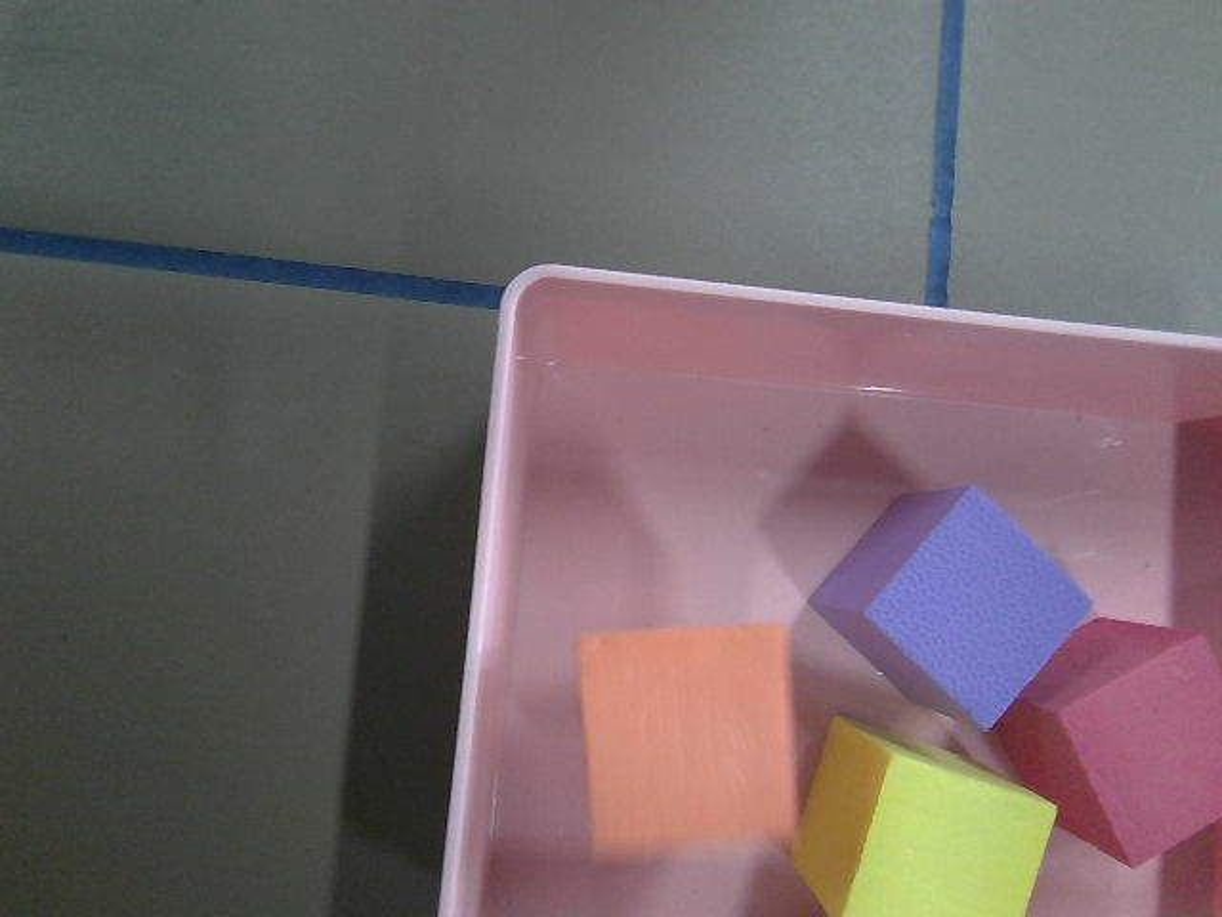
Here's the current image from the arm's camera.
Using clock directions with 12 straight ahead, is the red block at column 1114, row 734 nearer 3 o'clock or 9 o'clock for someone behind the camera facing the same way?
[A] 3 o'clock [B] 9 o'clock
[A] 3 o'clock
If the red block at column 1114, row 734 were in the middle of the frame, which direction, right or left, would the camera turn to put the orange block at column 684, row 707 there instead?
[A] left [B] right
[A] left
